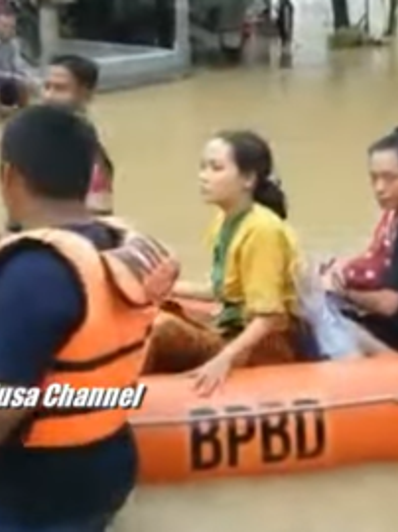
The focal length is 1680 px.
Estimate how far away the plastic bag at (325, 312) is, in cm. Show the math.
Opposite edges: (302, 265), (342, 358)
Actual span ≈ 29.9 cm
Span in the image = √((342 - 302)² + (358 - 265)²) = 101 px
Distance from the camera = focal length × actual span / span in the image = 1680 × 29.9 / 101 = 497.3 cm
